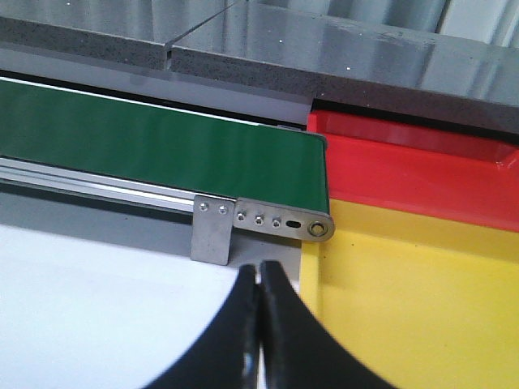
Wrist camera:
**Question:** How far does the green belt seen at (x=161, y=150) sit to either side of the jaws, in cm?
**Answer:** Best guess: 9.2 centimetres to the left.

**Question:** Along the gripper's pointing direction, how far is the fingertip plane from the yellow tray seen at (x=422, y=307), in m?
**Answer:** It's 0.184 metres.

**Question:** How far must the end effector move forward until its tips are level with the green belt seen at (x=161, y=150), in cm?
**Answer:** 25.7 centimetres forward.

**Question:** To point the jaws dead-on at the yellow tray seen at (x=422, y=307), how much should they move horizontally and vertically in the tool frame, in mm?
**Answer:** To line the gripper up with the yellow tray seen at (x=422, y=307) in its own frame, it should move 135 millimetres to the right and 144 millimetres down.

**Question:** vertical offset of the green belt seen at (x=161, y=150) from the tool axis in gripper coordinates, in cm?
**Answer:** For the arm to point straight at the green belt seen at (x=161, y=150), its up/down shift in the gripper's frame is 2.8 centimetres down.

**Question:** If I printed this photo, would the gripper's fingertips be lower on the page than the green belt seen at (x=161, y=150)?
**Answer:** Yes.

